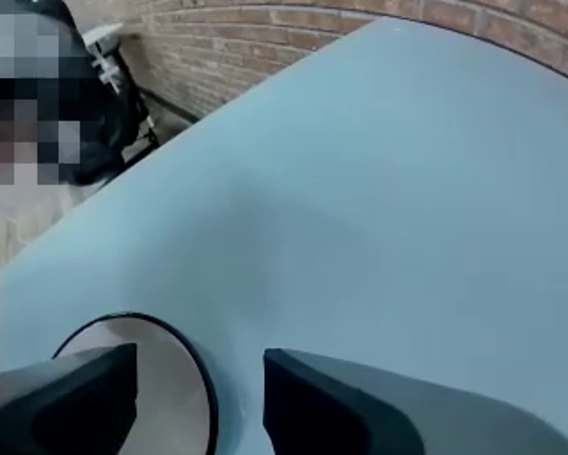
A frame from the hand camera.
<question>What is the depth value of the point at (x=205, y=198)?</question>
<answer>25.1 centimeters</answer>
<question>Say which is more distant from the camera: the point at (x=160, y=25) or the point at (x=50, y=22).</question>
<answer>the point at (x=160, y=25)</answer>
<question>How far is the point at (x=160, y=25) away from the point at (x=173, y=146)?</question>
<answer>131.3 centimeters</answer>
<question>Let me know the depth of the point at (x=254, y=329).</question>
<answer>18.3 centimeters</answer>
